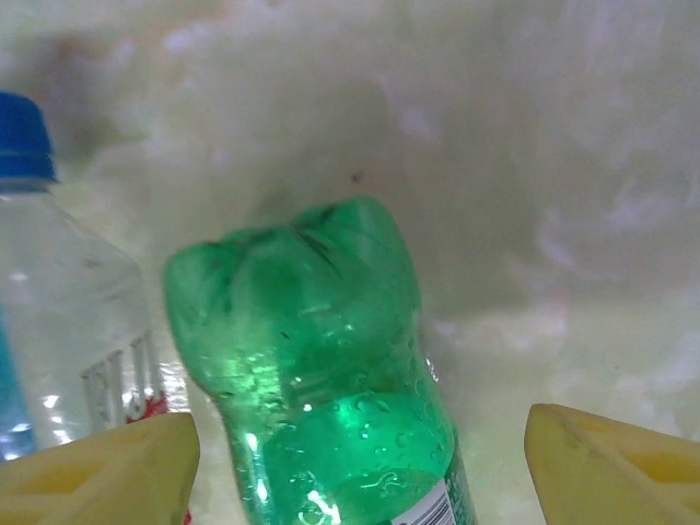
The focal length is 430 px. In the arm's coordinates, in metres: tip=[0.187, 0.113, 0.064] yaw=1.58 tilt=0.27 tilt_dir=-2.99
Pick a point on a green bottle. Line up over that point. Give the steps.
Green bottle: pixel (329, 362)
Going straight down, the gripper lands at: (361, 417)
Gap right in the image ≈ -0.007 m
Gap up in the image ≈ 0.013 m
Image right, in the arm's axes = (cos(yaw), sin(yaw)) = (cos(1.58), sin(1.58)) = (-0.009, 1.000)
Image up, in the arm's axes = (-sin(yaw), cos(yaw)) = (-1.000, -0.009)
Move = gap right * image right + gap up * image up = -0.007 * (-0.009, 1.000) + 0.013 * (-1.000, -0.009) = (-0.013, -0.007) m
New position = tip + move = (0.187, 0.113) + (-0.013, -0.007) = (0.174, 0.106) m
Length of the move = sqrt((-0.013)^2 + (-0.007)^2) = 0.015 m
Lined up to begin with (within 0.02 m)? 0.015 < 0.02, so yes
